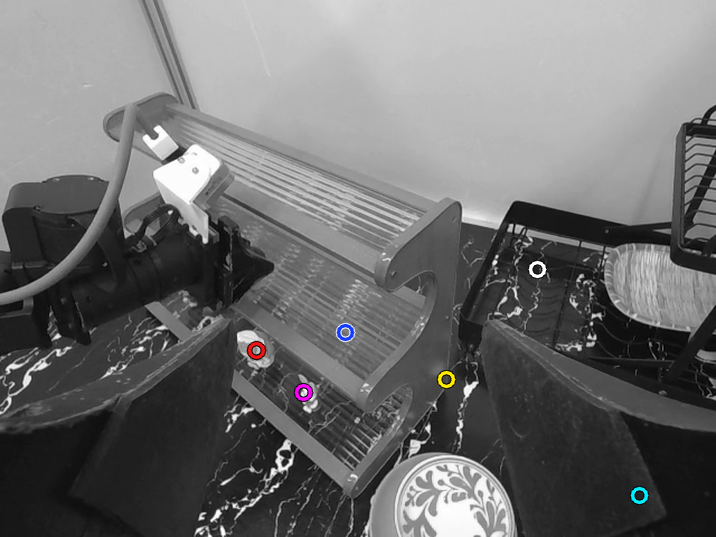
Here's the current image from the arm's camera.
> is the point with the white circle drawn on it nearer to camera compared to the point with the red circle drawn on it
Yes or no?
No
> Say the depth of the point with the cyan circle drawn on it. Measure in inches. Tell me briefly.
2.5 inches.
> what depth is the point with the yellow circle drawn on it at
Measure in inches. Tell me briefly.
The camera is 22.6 inches from the point with the yellow circle drawn on it.
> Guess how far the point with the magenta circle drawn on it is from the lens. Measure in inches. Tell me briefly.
Estimated at 21.1 inches.
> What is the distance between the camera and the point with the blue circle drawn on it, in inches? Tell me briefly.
It's about 19.0 inches away.
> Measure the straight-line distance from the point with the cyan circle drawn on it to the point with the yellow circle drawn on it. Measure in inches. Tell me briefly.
I'd say 20.7 inches.
